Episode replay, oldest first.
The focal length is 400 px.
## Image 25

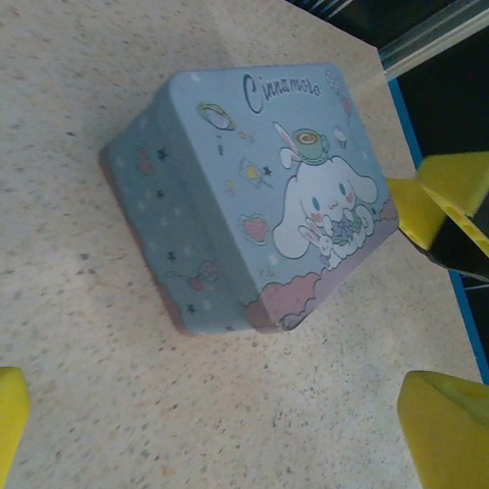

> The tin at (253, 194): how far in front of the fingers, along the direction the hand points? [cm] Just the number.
11.1
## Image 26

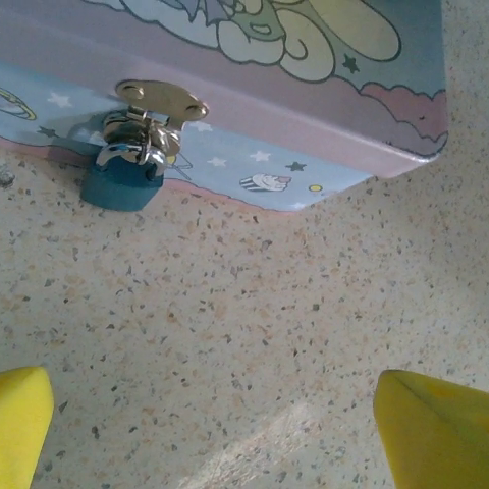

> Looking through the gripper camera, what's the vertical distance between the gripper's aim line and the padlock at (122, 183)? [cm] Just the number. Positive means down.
-3.1
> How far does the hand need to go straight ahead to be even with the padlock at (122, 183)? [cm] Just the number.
5.7
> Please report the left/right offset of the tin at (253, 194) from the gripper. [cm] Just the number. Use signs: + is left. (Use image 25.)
-1.9
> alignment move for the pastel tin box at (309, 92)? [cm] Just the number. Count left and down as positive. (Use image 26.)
-2.4, -6.2
